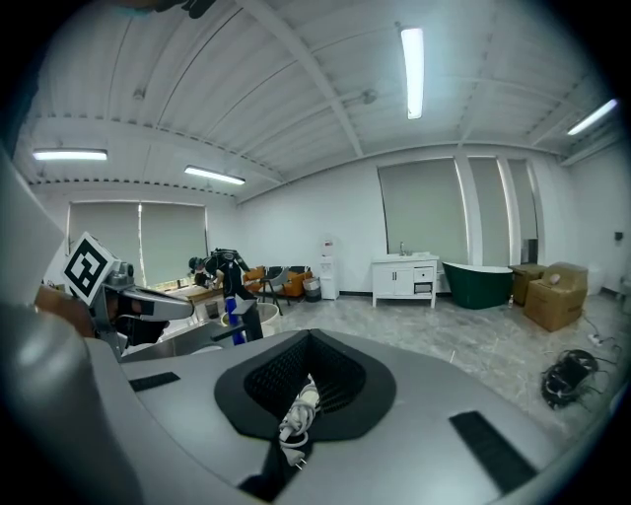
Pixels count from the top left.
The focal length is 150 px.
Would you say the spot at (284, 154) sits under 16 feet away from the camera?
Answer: yes
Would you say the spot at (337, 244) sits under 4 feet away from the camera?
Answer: no
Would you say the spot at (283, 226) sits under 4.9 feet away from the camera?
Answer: no
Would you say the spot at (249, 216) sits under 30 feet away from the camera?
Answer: yes
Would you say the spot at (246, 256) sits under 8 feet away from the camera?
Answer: no
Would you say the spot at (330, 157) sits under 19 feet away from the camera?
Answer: yes
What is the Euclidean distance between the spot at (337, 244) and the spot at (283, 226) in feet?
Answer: 4.6 feet
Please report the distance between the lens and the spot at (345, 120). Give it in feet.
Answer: 5.0 feet
